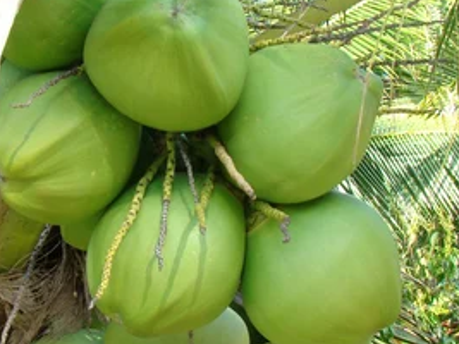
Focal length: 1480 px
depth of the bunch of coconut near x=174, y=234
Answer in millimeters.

Close to 1759 millimeters.

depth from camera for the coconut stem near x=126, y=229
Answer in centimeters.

It's 177.6 centimeters away.

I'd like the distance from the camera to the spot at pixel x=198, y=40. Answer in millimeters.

Its depth is about 1736 millimeters.

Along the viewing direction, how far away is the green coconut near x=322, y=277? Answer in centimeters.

About 179.5 centimeters.

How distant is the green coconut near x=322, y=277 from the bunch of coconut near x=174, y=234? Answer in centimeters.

Close to 19.0 centimeters.

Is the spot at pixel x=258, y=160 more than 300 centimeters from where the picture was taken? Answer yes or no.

No.

